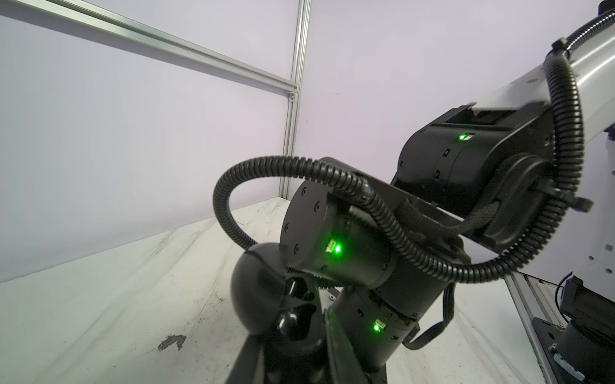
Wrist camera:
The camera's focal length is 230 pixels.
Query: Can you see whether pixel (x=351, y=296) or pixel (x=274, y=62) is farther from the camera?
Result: pixel (x=274, y=62)
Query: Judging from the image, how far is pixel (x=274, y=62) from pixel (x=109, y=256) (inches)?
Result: 26.1 inches
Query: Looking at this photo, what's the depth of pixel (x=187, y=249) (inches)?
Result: 19.0 inches
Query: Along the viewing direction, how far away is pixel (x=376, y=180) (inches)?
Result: 5.3 inches
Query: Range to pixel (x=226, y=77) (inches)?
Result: 23.8 inches
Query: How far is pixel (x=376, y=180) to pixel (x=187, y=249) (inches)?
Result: 18.6 inches
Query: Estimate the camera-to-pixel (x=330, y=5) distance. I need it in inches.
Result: 29.8 inches
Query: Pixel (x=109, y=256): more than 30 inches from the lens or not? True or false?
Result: false
